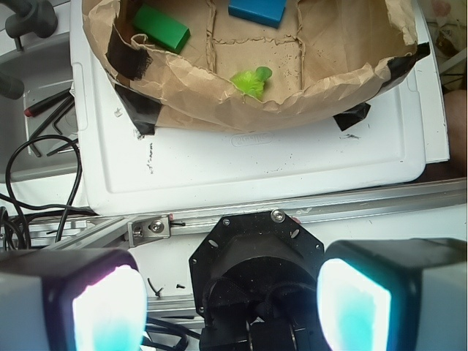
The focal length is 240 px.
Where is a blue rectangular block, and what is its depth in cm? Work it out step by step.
Location: (265, 12)
Edge pixels: (229, 14), (282, 14)
Apparent span = 282 - 229 = 53 px
Real span ~ 6.2 cm
Depth = focal length * real span / apparent span = 240 * 6.2 / 53 = 28.1 cm
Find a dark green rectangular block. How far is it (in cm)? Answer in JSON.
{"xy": [163, 29], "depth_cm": 26.9}
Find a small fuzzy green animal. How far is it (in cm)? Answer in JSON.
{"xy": [249, 82], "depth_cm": 25.0}
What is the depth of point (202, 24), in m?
0.28
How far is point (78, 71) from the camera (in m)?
0.29
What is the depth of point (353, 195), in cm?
27.8
